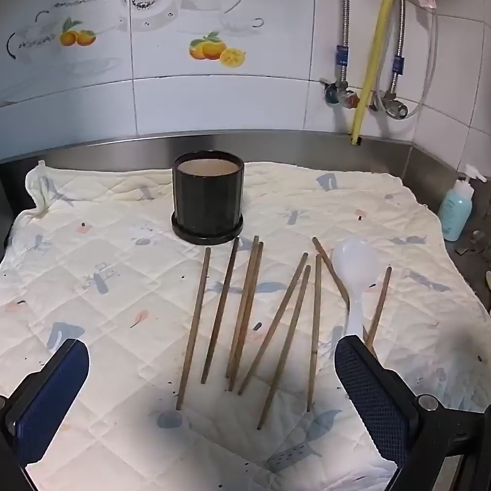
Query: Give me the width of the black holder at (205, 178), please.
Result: 9.6 centimetres.
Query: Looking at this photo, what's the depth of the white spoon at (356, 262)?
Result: 40.4 centimetres.
